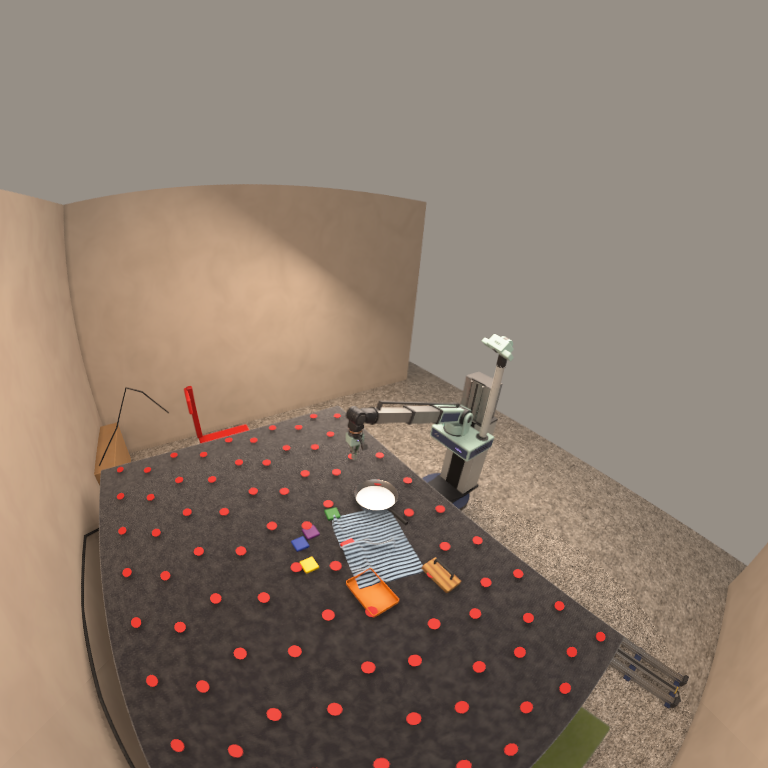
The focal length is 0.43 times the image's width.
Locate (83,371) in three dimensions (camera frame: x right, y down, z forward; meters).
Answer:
(-2.686, -0.112, 2.117)

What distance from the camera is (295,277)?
3.202 meters

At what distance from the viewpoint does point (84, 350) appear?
212.0cm

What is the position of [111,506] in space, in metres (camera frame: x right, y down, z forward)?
(-1.569, 0.705, 1.372)

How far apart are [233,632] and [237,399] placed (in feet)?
8.853

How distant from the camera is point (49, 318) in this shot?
1407 millimetres

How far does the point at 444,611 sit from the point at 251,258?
312.0 cm

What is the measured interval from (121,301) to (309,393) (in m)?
2.357

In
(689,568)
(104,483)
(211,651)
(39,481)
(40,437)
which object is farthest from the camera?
(689,568)

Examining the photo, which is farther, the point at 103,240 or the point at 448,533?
the point at 103,240

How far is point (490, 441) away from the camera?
2161 millimetres

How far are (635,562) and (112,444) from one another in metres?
4.651

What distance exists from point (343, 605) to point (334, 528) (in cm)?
43.8

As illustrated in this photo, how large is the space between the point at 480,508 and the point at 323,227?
10.180 ft

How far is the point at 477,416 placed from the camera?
2.229 metres

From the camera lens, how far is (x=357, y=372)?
4.240 m

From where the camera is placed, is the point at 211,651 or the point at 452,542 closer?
the point at 211,651

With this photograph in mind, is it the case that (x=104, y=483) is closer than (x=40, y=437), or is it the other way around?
(x=40, y=437)

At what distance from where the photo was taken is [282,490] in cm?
172.9

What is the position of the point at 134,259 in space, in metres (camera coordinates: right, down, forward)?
(-2.137, -1.066, 2.149)

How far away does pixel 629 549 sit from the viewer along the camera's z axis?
84.24 inches

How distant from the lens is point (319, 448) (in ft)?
7.018

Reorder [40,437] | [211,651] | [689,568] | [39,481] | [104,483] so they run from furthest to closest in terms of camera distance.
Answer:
[689,568], [104,483], [40,437], [39,481], [211,651]
